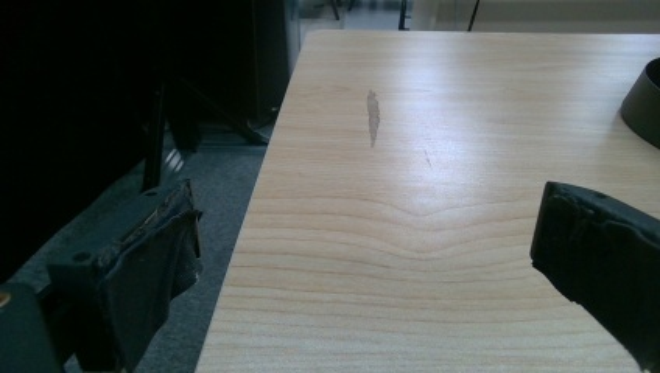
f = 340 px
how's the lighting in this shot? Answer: uneven, with a dark left side and some glare
Less than 0.2 metres between the lens and the point @ (643, 97)? Answer: nope
Guess how far the spot at pixel (484, 319) is from the lens. Answer in m. Answer in a sentence. Answer: That's 0.145 metres.
Which of the spot at pixel (335, 247) and the spot at pixel (307, 97) is the camera farther from? Answer in a sentence. Answer: The spot at pixel (307, 97) is more distant.
Does the spot at pixel (349, 286) lie beyond 0.36 metres of the camera? Answer: nope
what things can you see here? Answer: a wooden table, two black gripper fingers, part of a dark round object at the right edge, and a grey floor.
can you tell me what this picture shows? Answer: a light wood-grain tabletop with a worn mark on it, seen between two dark gripper fingers, with a dark area and grey floor off to the left.
